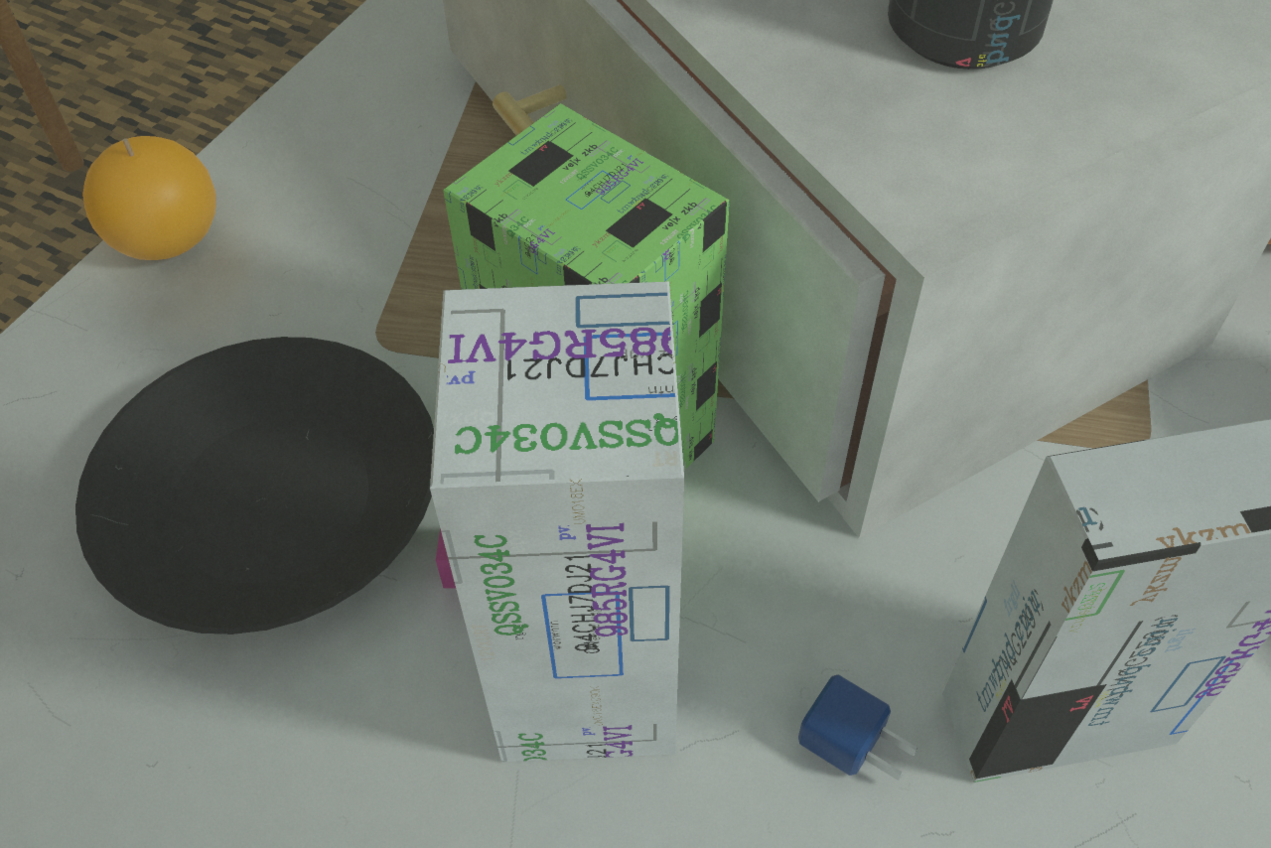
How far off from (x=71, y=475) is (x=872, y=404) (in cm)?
38.8

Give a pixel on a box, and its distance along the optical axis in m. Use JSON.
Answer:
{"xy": [1119, 602], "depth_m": 0.399}

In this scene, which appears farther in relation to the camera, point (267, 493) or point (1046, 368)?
point (267, 493)

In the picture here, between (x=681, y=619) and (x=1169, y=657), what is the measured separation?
20.7 cm

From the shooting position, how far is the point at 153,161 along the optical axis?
66.0 centimetres

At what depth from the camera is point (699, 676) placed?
54.8 cm

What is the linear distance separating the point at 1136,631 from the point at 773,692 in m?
0.170

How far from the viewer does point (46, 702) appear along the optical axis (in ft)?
1.788

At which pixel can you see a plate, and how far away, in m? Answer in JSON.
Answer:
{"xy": [255, 486], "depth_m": 0.606}

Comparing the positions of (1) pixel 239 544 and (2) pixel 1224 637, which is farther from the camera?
(1) pixel 239 544

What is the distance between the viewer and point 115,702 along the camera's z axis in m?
0.545

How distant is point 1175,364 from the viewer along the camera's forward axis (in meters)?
0.648

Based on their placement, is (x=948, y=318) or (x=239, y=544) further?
(x=239, y=544)

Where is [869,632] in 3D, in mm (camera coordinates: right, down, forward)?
(104, 93, 560)

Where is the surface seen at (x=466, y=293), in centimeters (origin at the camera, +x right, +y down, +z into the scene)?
(-5.4, -4.2, 40.2)

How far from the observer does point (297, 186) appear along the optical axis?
73.6 centimetres

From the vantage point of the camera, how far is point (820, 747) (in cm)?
51.4

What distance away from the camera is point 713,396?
0.589 m

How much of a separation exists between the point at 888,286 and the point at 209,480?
35.8 cm
